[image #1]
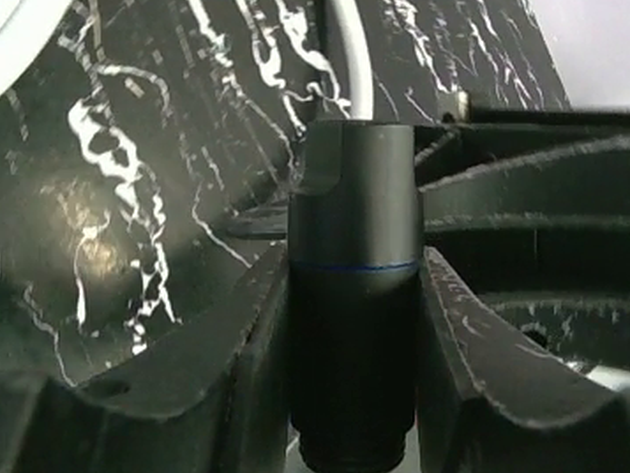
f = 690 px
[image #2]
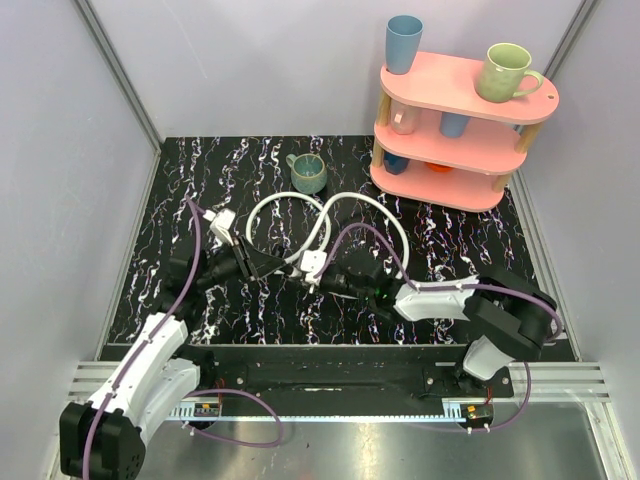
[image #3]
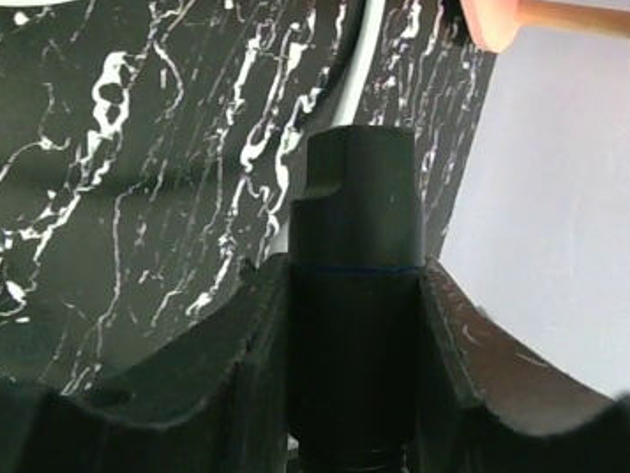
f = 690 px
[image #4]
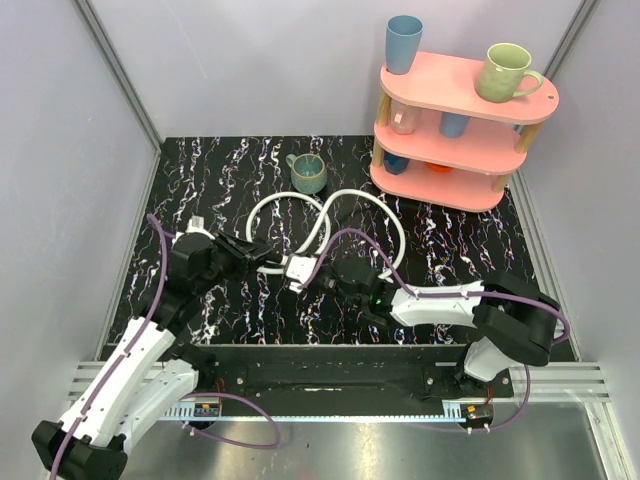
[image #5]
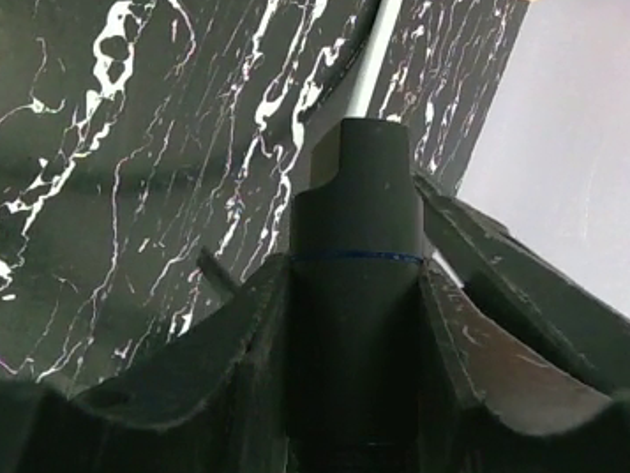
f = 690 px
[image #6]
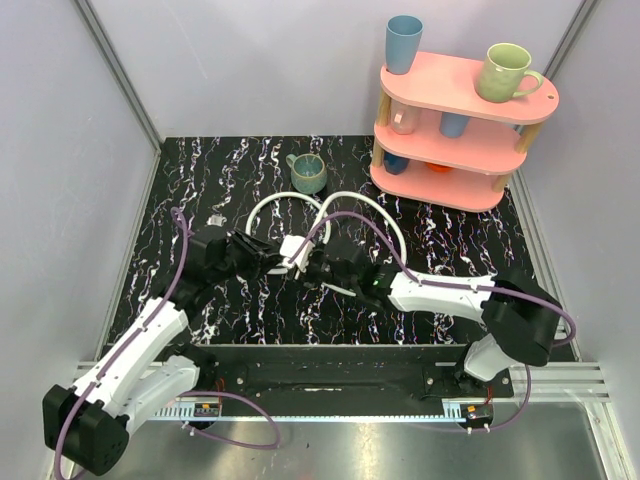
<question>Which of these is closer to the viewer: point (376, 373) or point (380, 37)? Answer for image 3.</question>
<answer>Point (376, 373) is nearer.</answer>
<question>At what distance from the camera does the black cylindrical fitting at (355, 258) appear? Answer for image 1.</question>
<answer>It's 0.118 m away.</answer>
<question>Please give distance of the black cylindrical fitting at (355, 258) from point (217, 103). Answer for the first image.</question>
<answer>That's roughly 0.277 m.</answer>
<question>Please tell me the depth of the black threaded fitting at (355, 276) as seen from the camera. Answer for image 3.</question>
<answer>About 0.119 m.</answer>
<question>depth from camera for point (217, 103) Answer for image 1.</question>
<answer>The depth is 0.377 m.</answer>
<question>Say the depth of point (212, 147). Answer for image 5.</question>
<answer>Point (212, 147) sits about 0.385 m away.</answer>
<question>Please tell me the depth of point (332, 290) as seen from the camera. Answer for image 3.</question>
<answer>It's about 0.120 m away.</answer>
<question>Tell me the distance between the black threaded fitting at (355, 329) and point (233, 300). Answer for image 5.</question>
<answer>It's about 0.021 m.</answer>
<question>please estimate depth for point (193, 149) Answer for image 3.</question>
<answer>I'd estimate 0.410 m.</answer>
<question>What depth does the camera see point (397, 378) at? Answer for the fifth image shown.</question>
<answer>Point (397, 378) sits about 0.118 m away.</answer>
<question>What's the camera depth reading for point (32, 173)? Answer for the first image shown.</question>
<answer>I'd estimate 0.295 m.</answer>
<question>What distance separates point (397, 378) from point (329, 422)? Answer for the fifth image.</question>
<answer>It's about 0.014 m.</answer>
